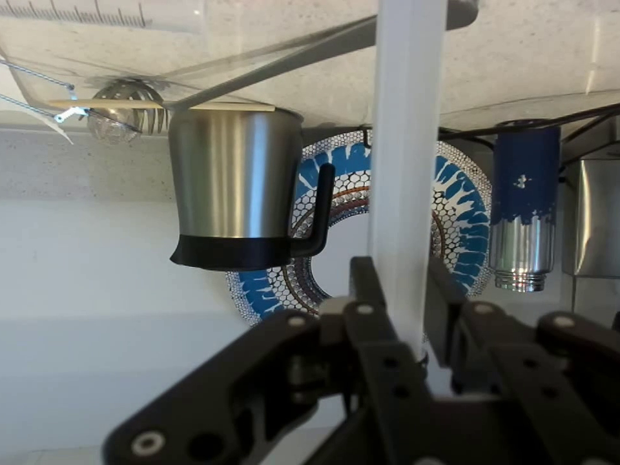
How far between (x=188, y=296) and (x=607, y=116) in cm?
59.8

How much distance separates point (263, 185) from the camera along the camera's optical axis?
0.509 meters

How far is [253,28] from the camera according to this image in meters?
0.291

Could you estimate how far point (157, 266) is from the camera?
0.731 m

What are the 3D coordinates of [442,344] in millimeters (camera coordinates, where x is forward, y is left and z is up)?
(141, -40, -33)

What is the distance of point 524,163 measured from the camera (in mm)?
540

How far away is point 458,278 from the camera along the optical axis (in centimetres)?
75.4

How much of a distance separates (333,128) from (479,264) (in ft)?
1.053

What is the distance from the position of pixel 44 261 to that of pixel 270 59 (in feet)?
1.747

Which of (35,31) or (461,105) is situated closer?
(35,31)

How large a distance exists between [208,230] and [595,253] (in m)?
0.492

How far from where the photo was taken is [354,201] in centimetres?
67.1

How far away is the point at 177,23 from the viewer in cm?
21.5

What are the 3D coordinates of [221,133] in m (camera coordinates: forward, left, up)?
(0.488, 0.091, 0.102)

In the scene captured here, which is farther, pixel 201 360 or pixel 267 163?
pixel 201 360

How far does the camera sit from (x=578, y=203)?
619mm

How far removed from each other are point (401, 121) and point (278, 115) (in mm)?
363

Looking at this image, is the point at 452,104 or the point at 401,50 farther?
the point at 452,104

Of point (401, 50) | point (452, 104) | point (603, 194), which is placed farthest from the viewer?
point (603, 194)

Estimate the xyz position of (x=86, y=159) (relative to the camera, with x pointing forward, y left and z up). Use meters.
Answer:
(0.696, 0.329, 0.107)

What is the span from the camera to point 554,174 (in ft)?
1.798

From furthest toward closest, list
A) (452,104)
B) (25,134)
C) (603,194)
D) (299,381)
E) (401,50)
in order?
(25,134) > (603,194) > (452,104) > (401,50) > (299,381)

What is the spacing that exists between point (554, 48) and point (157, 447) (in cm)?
33.6
